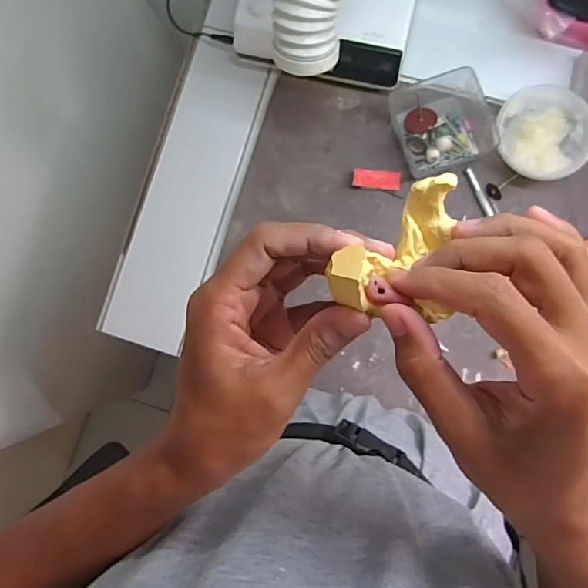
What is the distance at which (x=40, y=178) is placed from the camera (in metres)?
0.738

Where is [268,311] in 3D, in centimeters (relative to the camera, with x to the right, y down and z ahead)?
(-1.3, 0.8, 26.5)

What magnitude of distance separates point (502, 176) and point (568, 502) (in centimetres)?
42.3

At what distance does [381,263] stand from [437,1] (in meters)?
0.557

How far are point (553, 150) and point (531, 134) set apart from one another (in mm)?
31

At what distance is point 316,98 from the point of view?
1.892 ft

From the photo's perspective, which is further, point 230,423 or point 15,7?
point 15,7

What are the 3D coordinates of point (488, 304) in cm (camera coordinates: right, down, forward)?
(7.3, 0.3, 18.4)

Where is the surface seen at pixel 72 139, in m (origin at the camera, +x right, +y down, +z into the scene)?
(-0.339, -0.242, 0.758)

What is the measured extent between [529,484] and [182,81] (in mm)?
579

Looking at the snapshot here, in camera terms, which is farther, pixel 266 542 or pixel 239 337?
pixel 266 542

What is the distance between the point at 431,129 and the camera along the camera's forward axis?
1.810 feet

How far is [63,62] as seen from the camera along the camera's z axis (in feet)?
2.274

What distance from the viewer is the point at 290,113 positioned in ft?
1.910

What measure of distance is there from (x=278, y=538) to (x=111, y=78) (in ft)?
2.442

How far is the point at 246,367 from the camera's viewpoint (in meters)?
0.235

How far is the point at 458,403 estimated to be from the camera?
0.206 metres

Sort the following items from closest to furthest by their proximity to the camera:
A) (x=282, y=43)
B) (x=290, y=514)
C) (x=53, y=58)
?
(x=290, y=514) → (x=282, y=43) → (x=53, y=58)

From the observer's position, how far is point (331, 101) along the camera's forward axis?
0.576 meters

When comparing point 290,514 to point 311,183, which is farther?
point 311,183

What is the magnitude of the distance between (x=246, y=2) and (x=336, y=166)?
0.208m

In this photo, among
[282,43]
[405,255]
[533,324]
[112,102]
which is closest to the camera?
[533,324]

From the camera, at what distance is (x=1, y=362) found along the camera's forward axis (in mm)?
785
